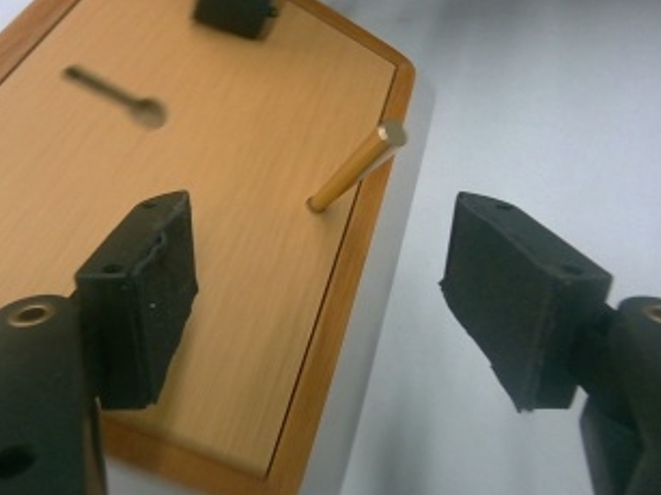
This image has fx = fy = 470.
> Give me the depth of the spot at pixel (388, 102). Reply in plain English.
20.3 cm or so.
> Give me the depth of the spot at pixel (39, 136). Reply in plain English.
13.0 cm or so.
> Give me the depth of the spot at pixel (367, 255). Reply in plain English.
16.7 cm or so.
> Give me the depth of the spot at pixel (289, 366). Reply in plain English.
13.1 cm or so.
> Give me the depth of the spot at pixel (278, 330). Reply in plain English.
13.5 cm or so.
> Give me the depth of the spot at pixel (306, 76). Reply in plain English.
19.0 cm or so.
> What's the z-distance of the spot at pixel (336, 147) from the camera? Reply in plain English.
18.0 cm or so.
> Give the 3D distance separating the spot at pixel (39, 136) and the spot at pixel (367, 255). Reply in plain English.
Somewhere around 11.0 cm.
